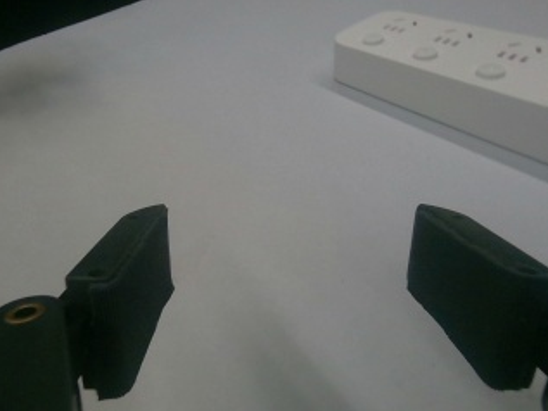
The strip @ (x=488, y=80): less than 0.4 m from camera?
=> Yes.
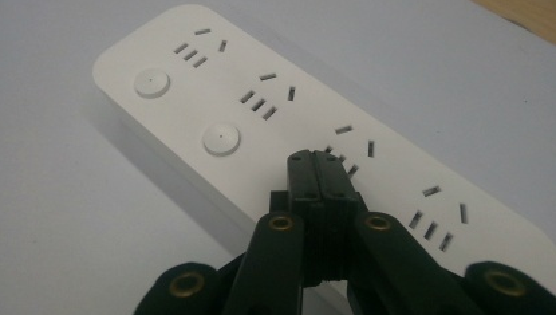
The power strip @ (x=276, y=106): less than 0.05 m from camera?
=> No.
